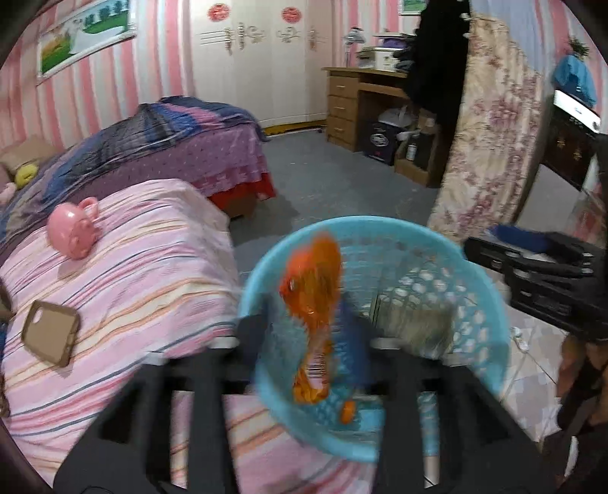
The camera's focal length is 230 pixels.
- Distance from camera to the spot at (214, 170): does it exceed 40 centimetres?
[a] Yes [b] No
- a
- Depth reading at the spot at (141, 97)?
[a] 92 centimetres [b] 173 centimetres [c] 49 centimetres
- b
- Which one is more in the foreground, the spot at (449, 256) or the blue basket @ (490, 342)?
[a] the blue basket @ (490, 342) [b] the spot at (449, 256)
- a
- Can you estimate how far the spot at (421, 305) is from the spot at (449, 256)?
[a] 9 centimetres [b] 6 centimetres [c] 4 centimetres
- a
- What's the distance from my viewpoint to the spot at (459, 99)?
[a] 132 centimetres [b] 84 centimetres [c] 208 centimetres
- b
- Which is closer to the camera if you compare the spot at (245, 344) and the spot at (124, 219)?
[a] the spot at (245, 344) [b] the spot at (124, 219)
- a
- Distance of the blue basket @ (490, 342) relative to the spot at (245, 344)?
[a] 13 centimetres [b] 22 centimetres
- b
